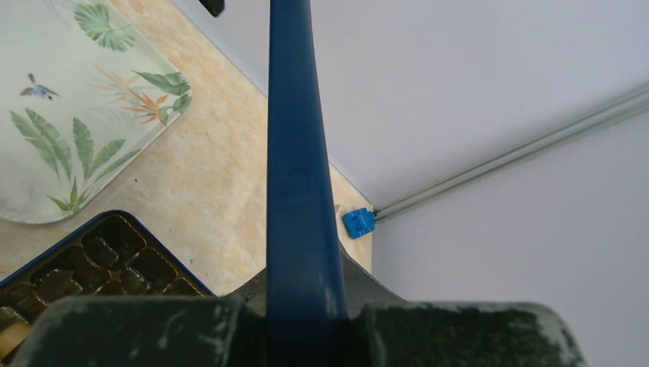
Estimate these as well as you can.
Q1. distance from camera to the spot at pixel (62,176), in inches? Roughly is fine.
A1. 13

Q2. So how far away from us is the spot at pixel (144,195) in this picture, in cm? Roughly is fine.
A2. 39

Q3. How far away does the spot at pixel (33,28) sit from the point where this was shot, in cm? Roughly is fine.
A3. 37

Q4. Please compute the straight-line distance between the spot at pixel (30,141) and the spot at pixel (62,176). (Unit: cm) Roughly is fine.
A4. 4

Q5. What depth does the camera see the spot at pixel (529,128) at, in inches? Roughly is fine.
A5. 27

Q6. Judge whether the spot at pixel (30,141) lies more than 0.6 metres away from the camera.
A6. no

